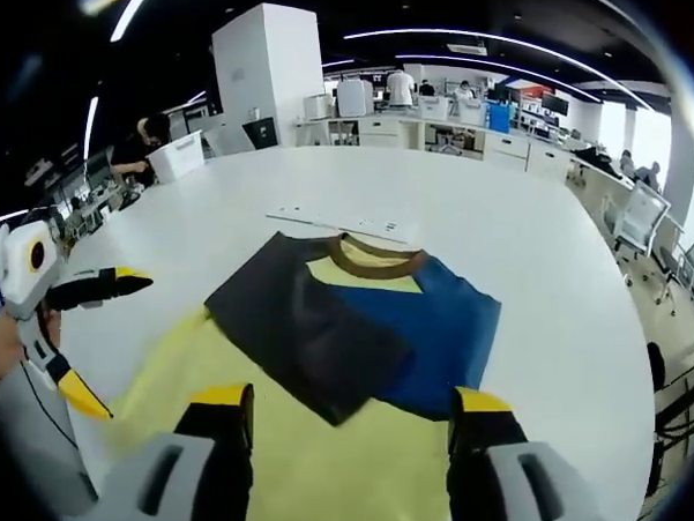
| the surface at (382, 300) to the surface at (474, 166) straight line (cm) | 63.0 |
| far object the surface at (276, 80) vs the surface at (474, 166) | surface at (276, 80) |
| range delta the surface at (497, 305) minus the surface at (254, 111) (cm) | -196.0 |
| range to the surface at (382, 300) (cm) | 26.4 |
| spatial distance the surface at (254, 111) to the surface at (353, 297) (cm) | 277.2 |
